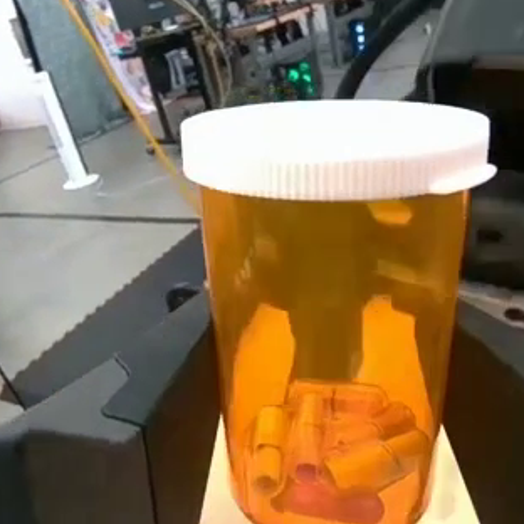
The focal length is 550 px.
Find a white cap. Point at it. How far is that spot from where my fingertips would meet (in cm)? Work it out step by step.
Where the fingertips would meet: at (324, 323), depth ≈ 11.0 cm
White cap: at (331, 150), depth ≈ 6.7 cm
Ahead = object depth - fingertip depth = 6.7 - 11.0 = -4.3 cm
Right of the fingertips ≈ -0.3 cm
Down from the fingertips ≈ -2.9 cm
Straight-line distance = √(ahead² + right² + down²) = √((-4.3)² + (-0.3)² + (-2.9)²) = 5.2 cm
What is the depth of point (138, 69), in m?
4.831
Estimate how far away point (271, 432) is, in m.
0.084
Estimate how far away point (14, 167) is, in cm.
529.0
